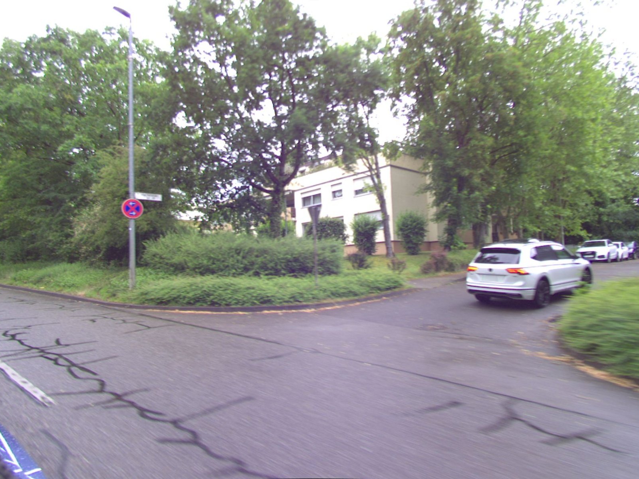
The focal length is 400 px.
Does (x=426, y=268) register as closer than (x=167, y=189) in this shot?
No

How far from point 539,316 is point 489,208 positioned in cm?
1509

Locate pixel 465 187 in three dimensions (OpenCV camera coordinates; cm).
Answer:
(791, -276, 2155)

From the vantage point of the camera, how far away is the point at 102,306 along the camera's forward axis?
11.5m

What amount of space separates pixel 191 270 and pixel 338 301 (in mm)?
4854

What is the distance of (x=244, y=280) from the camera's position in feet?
39.6

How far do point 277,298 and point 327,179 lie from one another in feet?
81.6

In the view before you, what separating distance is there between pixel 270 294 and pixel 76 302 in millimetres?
6284

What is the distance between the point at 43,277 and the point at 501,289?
18.5 metres

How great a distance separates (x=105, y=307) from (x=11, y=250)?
91.6 ft

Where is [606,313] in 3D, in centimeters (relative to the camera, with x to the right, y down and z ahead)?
(421, 106, 588)

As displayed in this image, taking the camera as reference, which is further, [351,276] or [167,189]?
[167,189]

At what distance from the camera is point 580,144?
25.1m

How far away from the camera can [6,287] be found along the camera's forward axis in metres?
19.4

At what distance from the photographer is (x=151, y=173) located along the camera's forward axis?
56.9ft

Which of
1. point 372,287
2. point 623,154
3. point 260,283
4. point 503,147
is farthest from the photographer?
point 623,154

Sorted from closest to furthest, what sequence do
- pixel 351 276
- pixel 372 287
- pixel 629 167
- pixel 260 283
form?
1. pixel 260 283
2. pixel 372 287
3. pixel 351 276
4. pixel 629 167

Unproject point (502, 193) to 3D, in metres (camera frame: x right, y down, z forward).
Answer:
(10.87, -2.67, 23.75)

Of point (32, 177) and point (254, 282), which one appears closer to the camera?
point (254, 282)

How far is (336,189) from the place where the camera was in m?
34.1

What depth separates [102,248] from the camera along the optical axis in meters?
18.5

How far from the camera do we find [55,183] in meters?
25.3

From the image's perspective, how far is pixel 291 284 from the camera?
39.3 feet
